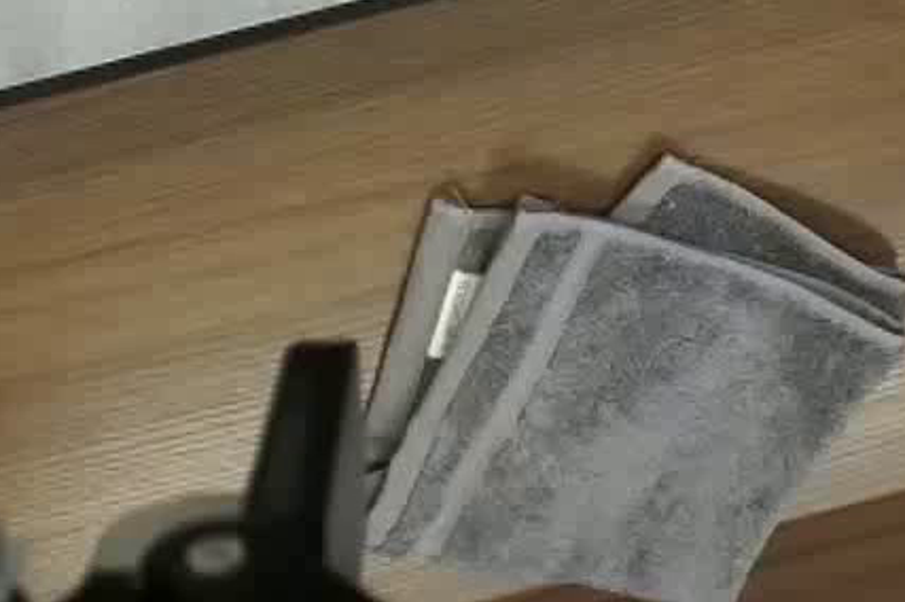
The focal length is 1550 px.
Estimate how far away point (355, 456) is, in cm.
14.4
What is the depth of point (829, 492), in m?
0.682
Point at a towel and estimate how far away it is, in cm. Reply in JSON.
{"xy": [643, 350], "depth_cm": 60.2}
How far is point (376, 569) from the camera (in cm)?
67.3
